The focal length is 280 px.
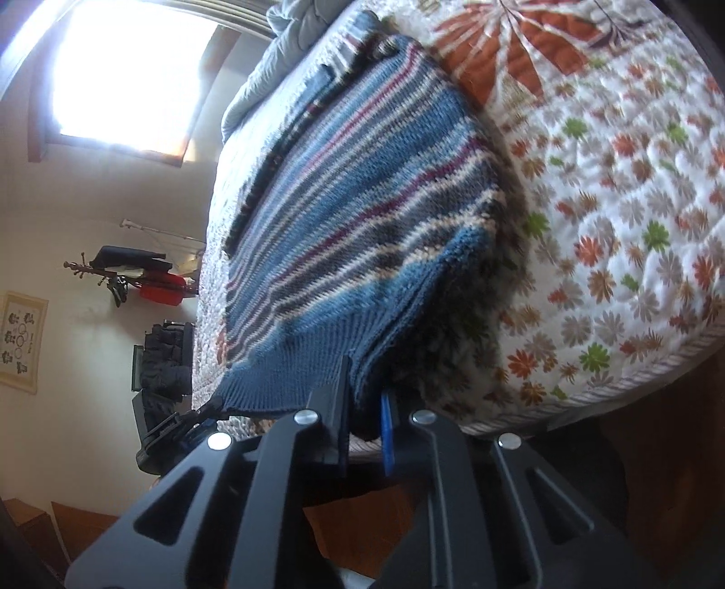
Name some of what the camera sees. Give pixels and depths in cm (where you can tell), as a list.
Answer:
- sweater [344, 217]: 21.8 cm
- coat rack [135, 276]: 173.4 cm
- bright window [127, 68]

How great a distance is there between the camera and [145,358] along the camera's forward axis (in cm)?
173.2

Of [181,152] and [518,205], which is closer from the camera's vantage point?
[518,205]

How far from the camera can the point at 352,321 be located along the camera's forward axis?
7.87 inches

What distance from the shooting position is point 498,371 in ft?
0.397

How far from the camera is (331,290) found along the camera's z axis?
22.7 cm

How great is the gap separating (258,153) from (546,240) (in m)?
0.913

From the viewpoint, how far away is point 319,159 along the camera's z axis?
0.845 ft

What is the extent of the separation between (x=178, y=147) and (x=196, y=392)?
2.144 metres

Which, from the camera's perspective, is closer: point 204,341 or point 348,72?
point 348,72

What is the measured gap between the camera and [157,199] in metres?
2.036

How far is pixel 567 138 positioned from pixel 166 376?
6.986ft

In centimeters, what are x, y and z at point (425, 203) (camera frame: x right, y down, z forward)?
(3.6, -5.5, 15.3)

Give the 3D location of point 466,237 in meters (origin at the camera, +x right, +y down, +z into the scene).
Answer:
(0.047, -0.027, 0.119)

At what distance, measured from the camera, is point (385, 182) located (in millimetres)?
183

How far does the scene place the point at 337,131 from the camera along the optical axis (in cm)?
23.9

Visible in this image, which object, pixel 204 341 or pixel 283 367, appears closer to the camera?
pixel 283 367

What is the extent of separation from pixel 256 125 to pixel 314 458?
47.87 inches
